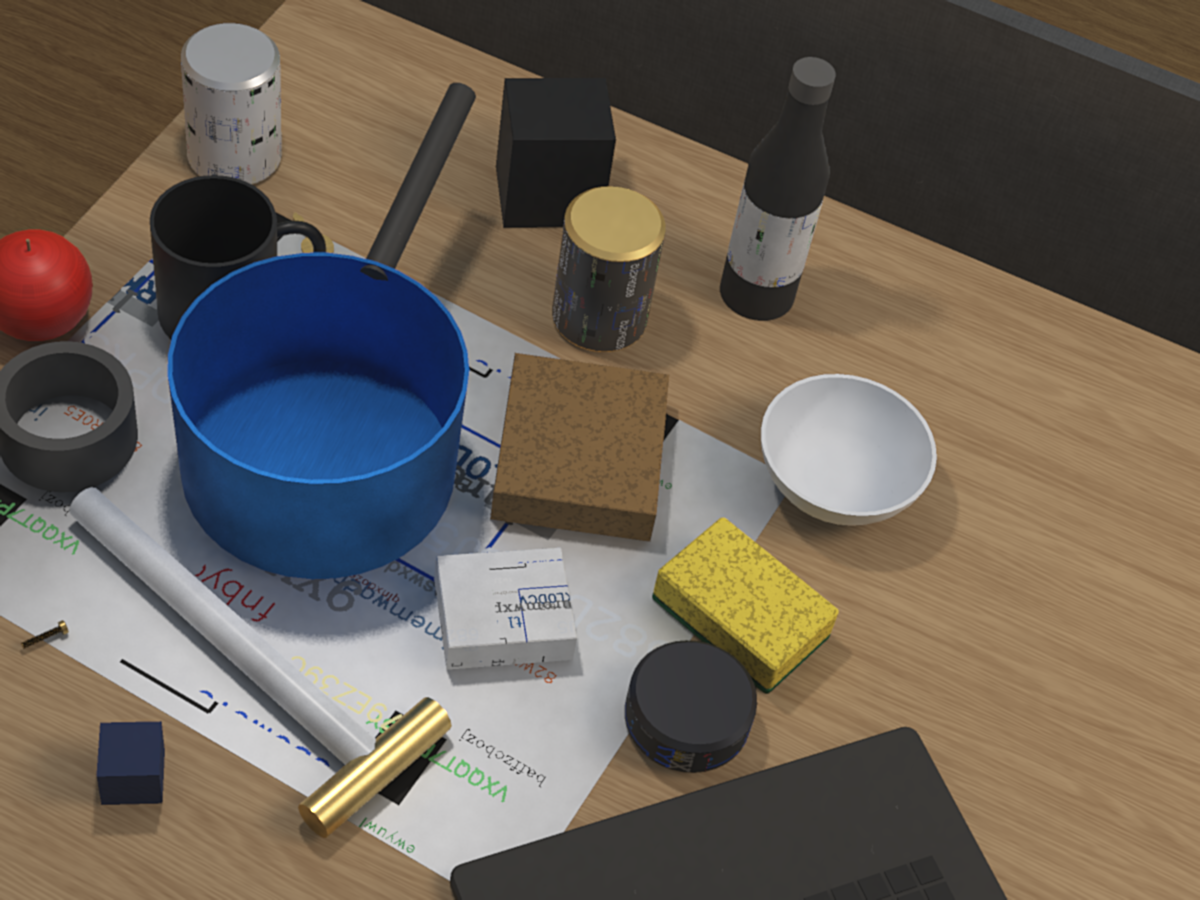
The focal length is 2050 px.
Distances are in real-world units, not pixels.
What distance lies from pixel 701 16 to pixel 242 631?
2.362 ft

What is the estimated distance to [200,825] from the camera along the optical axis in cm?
128.5

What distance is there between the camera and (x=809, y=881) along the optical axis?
129.5 centimetres

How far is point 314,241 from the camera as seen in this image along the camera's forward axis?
150.0cm

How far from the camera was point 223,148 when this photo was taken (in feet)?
5.18

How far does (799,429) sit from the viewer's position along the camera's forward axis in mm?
1514

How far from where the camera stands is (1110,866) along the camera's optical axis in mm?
1339

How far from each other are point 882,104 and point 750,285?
272 millimetres

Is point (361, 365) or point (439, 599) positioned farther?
point (361, 365)

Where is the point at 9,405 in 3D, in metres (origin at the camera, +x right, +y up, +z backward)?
(-0.410, 0.031, -1.427)

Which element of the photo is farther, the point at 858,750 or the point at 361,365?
the point at 361,365

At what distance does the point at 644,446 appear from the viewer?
146.3 cm

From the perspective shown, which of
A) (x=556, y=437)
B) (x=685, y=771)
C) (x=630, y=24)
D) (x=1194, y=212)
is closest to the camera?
(x=685, y=771)

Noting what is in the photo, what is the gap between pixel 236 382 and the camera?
58.83 inches

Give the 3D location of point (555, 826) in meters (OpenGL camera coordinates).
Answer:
(-0.028, -0.241, -1.312)

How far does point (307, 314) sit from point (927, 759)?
1.758 feet

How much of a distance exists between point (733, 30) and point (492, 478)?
1.675 ft

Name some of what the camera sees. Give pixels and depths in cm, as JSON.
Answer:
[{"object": "bottle", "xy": [780, 201], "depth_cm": 149.1}, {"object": "can", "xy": [232, 102], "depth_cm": 154.1}]
